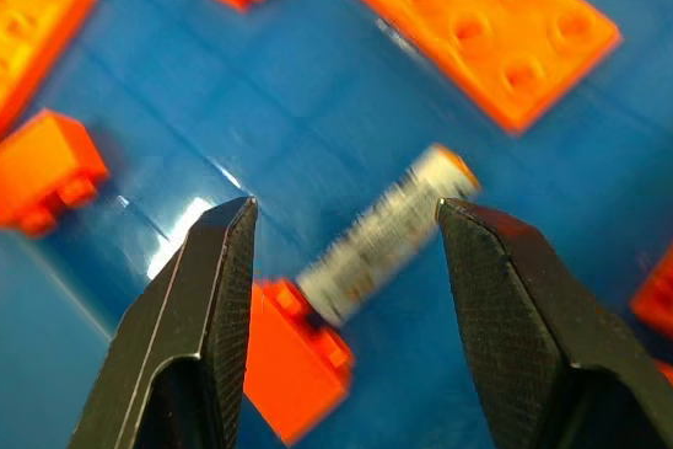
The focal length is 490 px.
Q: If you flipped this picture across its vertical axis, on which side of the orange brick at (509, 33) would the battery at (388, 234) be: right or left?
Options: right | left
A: right
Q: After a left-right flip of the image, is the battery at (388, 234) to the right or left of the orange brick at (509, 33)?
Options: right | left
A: right
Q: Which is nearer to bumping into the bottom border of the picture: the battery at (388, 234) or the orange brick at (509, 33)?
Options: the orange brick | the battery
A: the battery
